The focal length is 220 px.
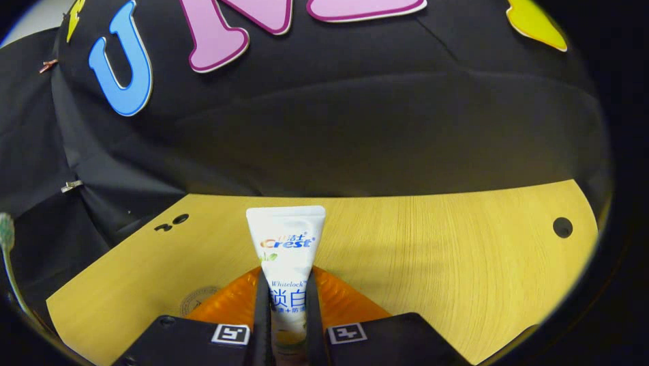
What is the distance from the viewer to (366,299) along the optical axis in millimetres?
99

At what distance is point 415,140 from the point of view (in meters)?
0.294

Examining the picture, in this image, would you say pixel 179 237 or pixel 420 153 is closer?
pixel 420 153

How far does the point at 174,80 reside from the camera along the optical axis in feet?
0.970

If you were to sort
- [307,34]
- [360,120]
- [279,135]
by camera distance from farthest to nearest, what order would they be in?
1. [279,135]
2. [360,120]
3. [307,34]

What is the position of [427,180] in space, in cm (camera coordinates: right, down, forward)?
(17.3, -0.2, 33.7)

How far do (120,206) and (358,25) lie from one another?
40.53 inches

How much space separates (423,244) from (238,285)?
0.777 feet

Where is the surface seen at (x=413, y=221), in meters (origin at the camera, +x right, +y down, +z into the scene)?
(0.135, 0.066, 0.306)

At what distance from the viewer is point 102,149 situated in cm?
49.8

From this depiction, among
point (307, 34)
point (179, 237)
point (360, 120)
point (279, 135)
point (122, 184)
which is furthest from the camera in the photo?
point (122, 184)

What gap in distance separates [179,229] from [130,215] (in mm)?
469

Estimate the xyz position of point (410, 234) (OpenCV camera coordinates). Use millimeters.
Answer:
(122, 81, 284)

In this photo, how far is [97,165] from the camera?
1.666 ft

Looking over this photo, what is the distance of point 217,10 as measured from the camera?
0.195m

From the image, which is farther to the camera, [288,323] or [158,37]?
[158,37]

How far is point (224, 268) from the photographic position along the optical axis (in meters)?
0.307

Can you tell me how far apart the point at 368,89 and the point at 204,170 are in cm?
43.5

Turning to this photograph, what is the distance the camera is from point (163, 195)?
26.04 inches

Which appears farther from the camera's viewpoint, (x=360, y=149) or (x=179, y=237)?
(x=179, y=237)

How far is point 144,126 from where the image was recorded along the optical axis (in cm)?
40.1

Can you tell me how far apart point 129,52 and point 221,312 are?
1.825 ft

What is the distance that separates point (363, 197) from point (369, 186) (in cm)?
3.6
